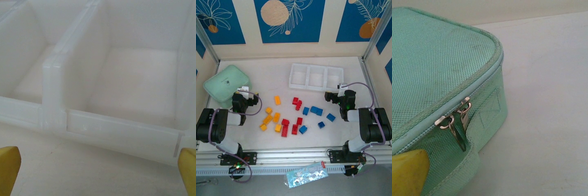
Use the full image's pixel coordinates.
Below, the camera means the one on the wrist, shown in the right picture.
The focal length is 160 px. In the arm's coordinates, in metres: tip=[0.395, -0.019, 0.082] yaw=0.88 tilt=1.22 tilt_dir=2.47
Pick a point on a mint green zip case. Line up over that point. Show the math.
Mint green zip case: at (423, 65)
Where the gripper would land: (513, 190)
Offset right in the picture ≈ -0.065 m
Offset up in the picture ≈ 0.067 m
Picture right, in the arm's axes = (cos(yaw), sin(yaw)) = (cos(0.88), sin(0.88)) = (0.637, 0.771)
Picture up, in the arm's axes = (-sin(yaw), cos(yaw)) = (-0.771, 0.637)
Move = offset right × picture right + offset up × picture up = -0.065 × (0.637, 0.771) + 0.067 × (-0.771, 0.637) = (-0.093, -0.007) m
Target = tip + move = (0.395, -0.019) + (-0.093, -0.007) = (0.302, -0.026) m
Length of the move = √((-0.093)² + (-0.007)²) = 0.093 m
Already lined up (within 0.02 m)? 0.093 ≥ 0.02, so no
